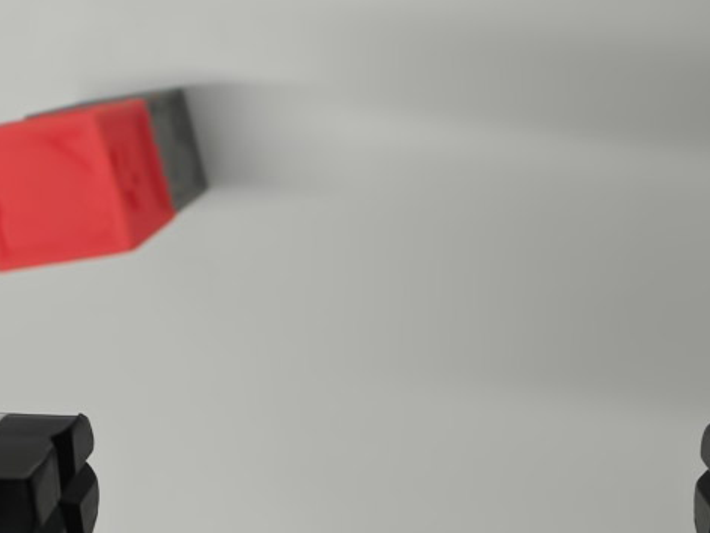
How far is the spot at pixel (572, 485) to the grey cube located at (180, 148)?
A. 27.9cm
B. 42.2cm
A. 27.9cm

How far is the red cube located at (58, 188) to the spot at pixel (38, 399)?
A. 6.1cm
B. 10.9cm
C. 19.2cm
D. 3.5cm
C. 19.2cm

How far is the spot at pixel (674, 137) to the spot at pixel (654, 456)?
A. 11.5cm
B. 7.4cm
C. 27.4cm
D. 17.7cm
D. 17.7cm

